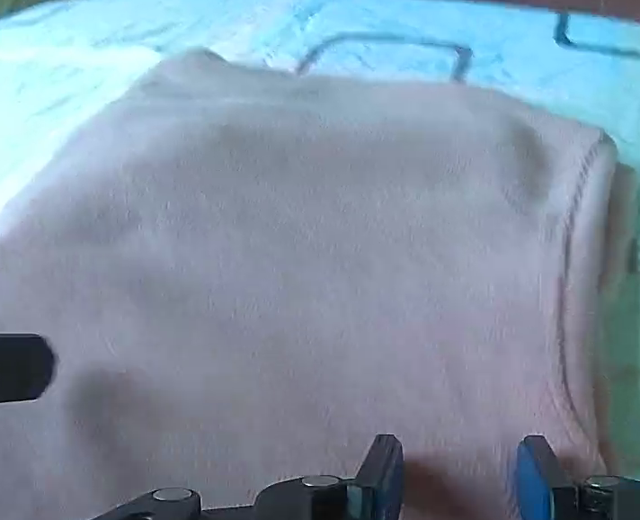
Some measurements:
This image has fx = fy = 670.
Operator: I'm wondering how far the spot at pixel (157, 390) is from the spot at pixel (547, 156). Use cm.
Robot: 16.3 cm
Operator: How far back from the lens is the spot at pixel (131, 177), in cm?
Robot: 24.1 cm
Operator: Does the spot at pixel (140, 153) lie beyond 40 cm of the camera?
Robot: no
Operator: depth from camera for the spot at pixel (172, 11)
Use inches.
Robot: 20.9 in
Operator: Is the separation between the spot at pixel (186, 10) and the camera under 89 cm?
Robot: yes
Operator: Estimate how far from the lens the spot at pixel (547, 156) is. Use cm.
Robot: 23.9 cm
